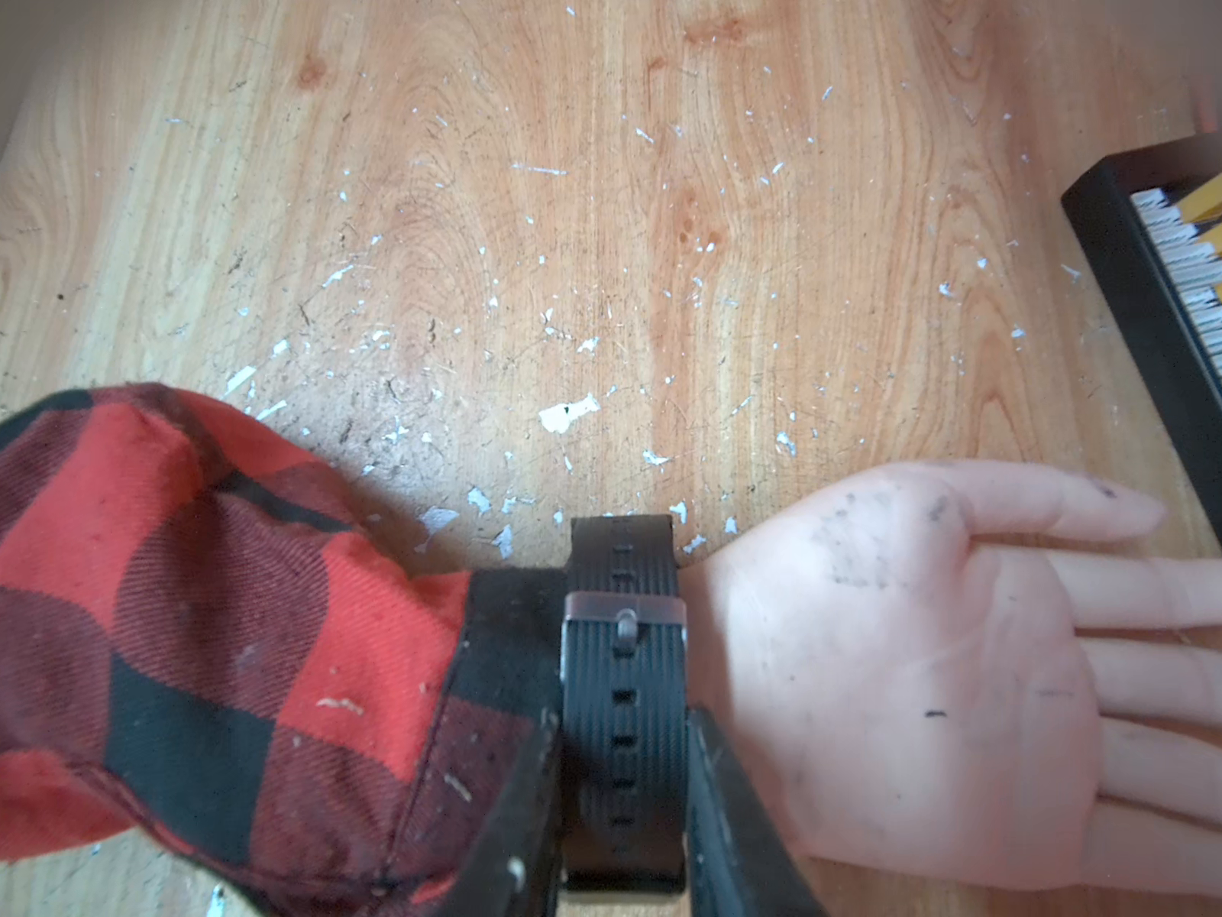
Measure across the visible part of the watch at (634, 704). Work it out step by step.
Real size ≈ 2.1 cm
Edge pixels: (563, 704), (685, 704)
Size in the image = 685 − 563 = 122 px
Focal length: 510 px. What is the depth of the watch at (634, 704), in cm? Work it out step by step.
Depth = focal length × real size ÷ size in the image = 510 × 2.1 ÷ 122 = 8.8 cm
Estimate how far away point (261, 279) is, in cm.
18.9
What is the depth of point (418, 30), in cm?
21.6
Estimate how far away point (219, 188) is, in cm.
19.9
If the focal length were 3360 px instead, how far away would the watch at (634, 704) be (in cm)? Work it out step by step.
Depth = focal length × real size ÷ size in the image = 3360 × 2.1 ÷ 122 = 57.8 cm
